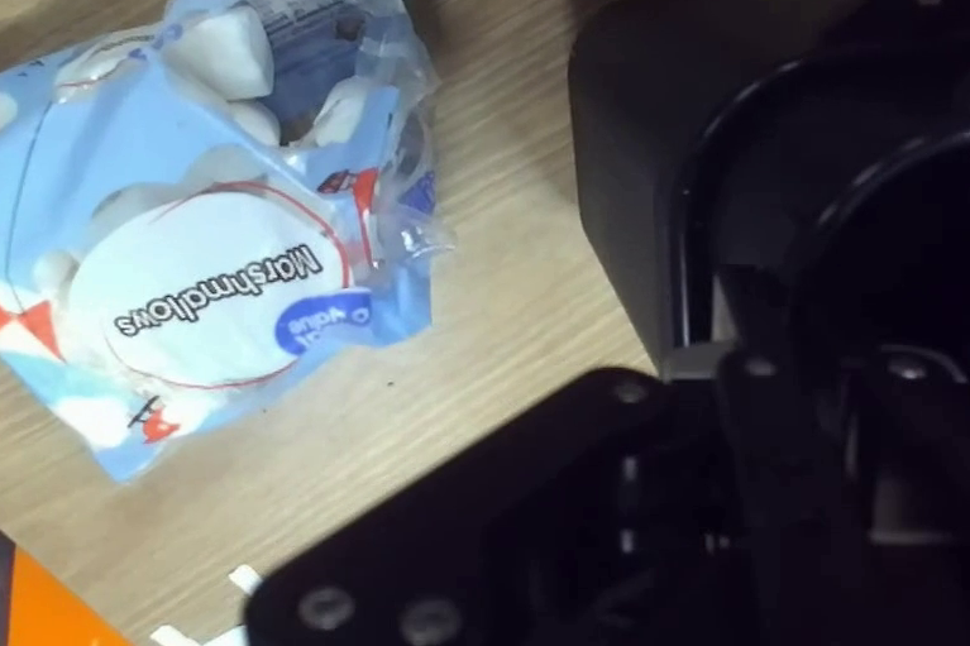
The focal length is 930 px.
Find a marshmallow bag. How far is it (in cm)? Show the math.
Position in the image: (215, 266)
Edges: (118, 32), (276, 397)
Span in pixels = √((276 − 118)² + (397 − 32)²) = 398 px
Actual span ≈ 13.0 cm
Distance = focal length × actual span / span in pixels = 930 × 13.0 / 398 = 30.4 cm
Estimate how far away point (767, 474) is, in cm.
9.6
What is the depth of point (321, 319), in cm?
29.0
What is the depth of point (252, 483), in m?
0.400
